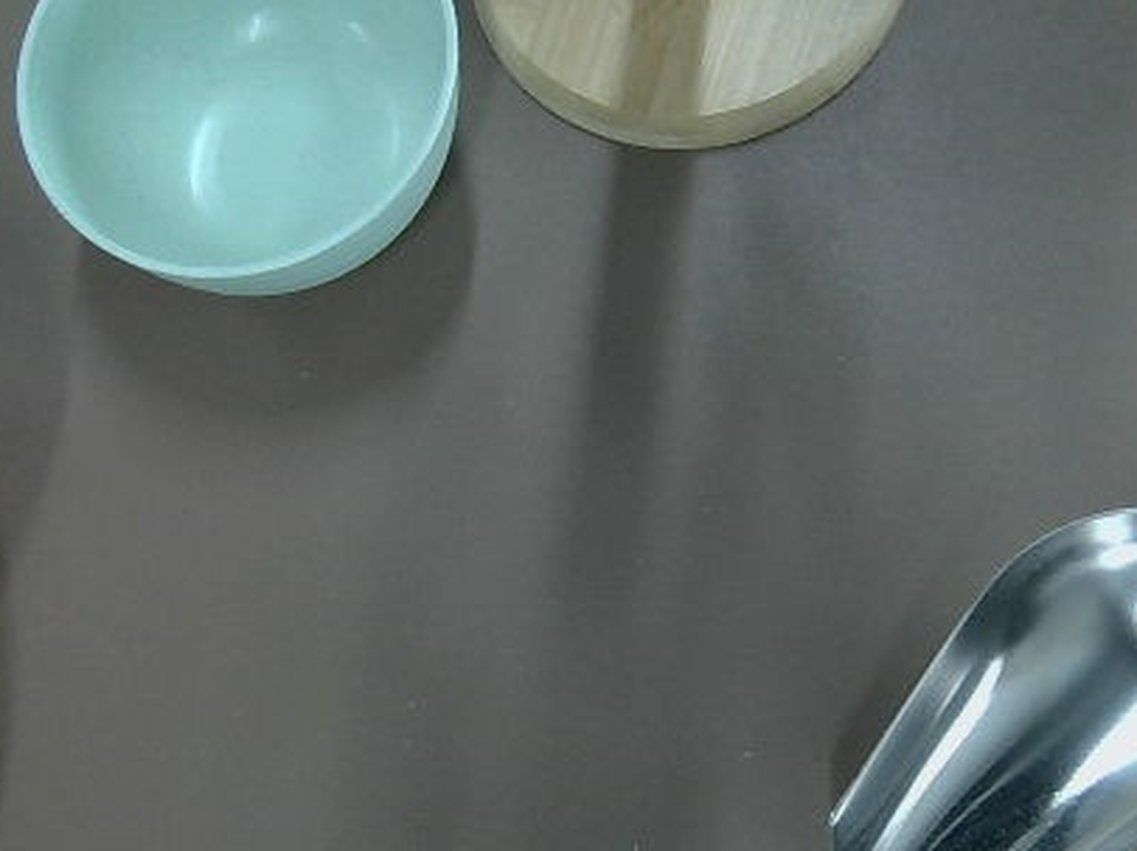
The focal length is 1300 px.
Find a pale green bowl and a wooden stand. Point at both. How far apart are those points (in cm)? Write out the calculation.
Pale green bowl: at (234, 119), depth: about 43.2 cm
Wooden stand: at (647, 49), depth: about 42.1 cm
Offset across the image: about 13.8 cm
Depth offset = 43.2 - 42.1 = 1.1 cm
Distance = sqrt(offset across the image^2 + depth offset^2) = sqrt(13.8^2 + 1.1^2) = 13.8 cm
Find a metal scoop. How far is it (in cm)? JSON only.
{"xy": [1121, 717], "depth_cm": 35.9}
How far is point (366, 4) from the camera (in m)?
0.413
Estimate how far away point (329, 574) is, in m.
0.414
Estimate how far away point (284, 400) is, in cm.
42.5
